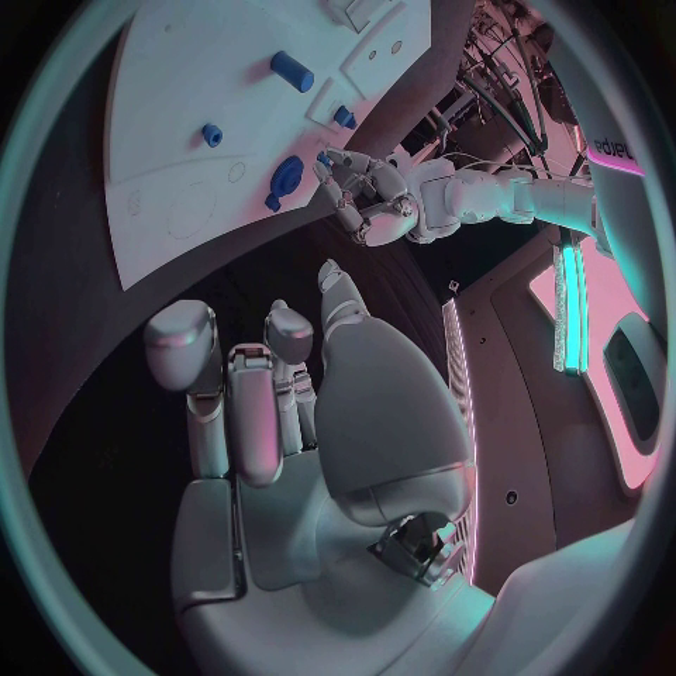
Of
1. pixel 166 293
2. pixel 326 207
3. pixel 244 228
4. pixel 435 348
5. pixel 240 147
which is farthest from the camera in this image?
pixel 435 348

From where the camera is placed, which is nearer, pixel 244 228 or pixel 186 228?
pixel 186 228

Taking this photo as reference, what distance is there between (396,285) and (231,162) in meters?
1.730

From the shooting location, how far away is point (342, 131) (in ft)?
0.876

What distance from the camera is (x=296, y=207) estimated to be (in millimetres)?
402

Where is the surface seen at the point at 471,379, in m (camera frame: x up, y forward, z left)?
(-0.391, 1.819, -1.570)

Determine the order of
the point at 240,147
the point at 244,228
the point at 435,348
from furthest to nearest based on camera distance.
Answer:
the point at 435,348, the point at 244,228, the point at 240,147

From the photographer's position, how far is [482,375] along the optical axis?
172.9 centimetres

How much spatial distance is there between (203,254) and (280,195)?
146mm

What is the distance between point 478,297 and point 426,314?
1082 millimetres

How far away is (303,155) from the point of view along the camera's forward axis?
25.3cm

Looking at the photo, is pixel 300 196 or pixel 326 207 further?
pixel 326 207

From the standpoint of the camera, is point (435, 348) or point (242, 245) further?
point (435, 348)

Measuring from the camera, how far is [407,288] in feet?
6.237

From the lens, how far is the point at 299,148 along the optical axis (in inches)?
9.08

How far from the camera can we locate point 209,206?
17.8 cm

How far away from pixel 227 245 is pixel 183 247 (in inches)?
4.50

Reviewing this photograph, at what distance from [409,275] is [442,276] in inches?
37.46

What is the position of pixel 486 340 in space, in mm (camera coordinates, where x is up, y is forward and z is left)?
(-32, 1886, -1874)

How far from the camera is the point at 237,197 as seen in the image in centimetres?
21.1

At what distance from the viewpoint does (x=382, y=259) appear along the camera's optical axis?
1.680 meters

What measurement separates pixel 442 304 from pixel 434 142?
214.5 cm

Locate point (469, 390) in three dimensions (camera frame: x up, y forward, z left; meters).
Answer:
(-0.479, 1.757, -1.506)
